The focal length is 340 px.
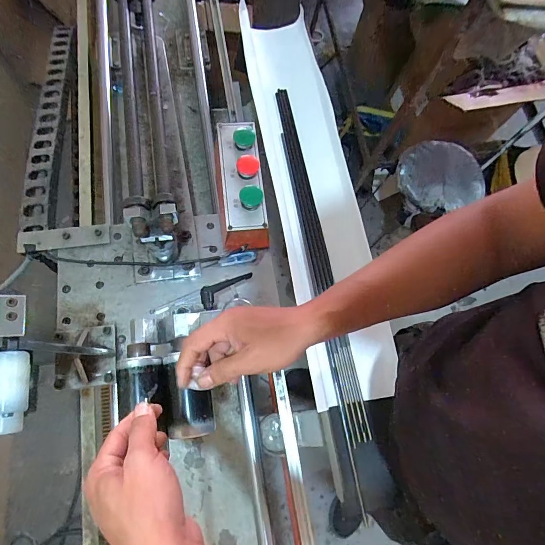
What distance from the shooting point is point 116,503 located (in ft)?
0.764

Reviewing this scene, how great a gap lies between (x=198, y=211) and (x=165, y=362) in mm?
424

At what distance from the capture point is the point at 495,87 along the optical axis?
4.511 feet

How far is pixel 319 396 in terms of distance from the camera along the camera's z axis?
582 millimetres

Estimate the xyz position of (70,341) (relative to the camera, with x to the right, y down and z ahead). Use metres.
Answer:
(-0.347, 0.119, 0.548)

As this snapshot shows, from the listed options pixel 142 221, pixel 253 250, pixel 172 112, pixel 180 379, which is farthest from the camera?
pixel 172 112

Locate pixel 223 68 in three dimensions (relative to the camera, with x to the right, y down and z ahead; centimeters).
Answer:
(-13.3, -52.3, 90.3)

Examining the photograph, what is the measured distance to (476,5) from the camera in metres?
0.869

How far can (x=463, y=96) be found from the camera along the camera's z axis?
1.327 meters

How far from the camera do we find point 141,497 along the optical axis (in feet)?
0.759

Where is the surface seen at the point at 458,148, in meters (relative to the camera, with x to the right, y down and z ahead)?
(0.617, -0.414, 1.250)

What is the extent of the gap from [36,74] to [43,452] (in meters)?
1.484

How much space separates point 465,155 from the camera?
4.056ft

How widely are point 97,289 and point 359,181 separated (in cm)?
134.3

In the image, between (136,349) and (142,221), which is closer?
(136,349)

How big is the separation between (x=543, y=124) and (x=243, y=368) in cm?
153.2

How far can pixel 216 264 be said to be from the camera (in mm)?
628

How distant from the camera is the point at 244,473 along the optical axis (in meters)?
0.599

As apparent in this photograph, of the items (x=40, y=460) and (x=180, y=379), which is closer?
(x=180, y=379)

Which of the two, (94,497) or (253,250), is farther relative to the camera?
(253,250)

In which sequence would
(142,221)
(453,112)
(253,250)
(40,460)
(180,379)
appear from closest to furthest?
(180,379) < (142,221) < (253,250) < (40,460) < (453,112)

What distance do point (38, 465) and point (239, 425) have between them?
3.020 ft

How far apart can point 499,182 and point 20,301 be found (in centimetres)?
156.6
